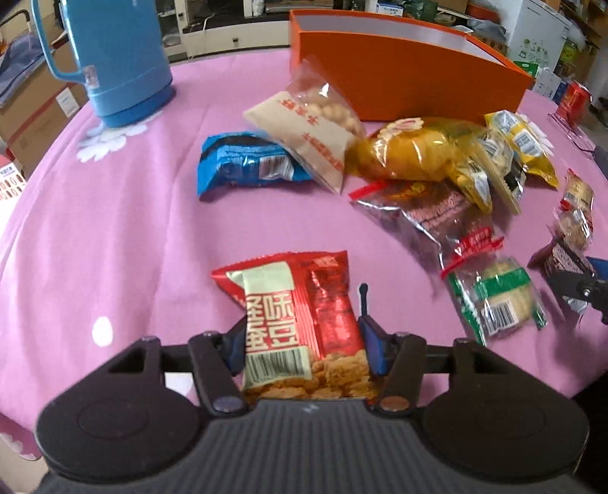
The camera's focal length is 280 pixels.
how far between the green-wrapped cake at pixel (x=498, y=300) and the surface at (x=458, y=417)
Options: 13.5cm | 19.9cm
Answer:
13.5cm
Which sits in front relative to the camera, the blue thermos at pixel (x=110, y=61) or the red snack packet at pixel (x=300, y=315)?
Options: the blue thermos | the red snack packet
Answer:
the red snack packet
Which is nearest the camera out of the open orange box at pixel (x=402, y=87) and the green-wrapped cake at pixel (x=498, y=300)?
Options: the open orange box | the green-wrapped cake
Answer:
the green-wrapped cake
How far is the surface at (x=412, y=125) from me, looking through this camera?
Options: 12.3cm | 19.2cm
Answer:
19.2cm
what is distance of the surface at (x=184, y=109) to the camera
Options: 44.5cm | 30.3cm | 65.3cm
Answer:
30.3cm
Give the depth of the surface at (x=458, y=417) relative to the camera.
Options: 4.9cm | 7.3cm
Answer:
4.9cm
In this picture, how far from the camera is the surface at (x=501, y=280)?
Options: 23.8cm | 16.0cm | 35.5cm | 10.7cm
Answer:
16.0cm
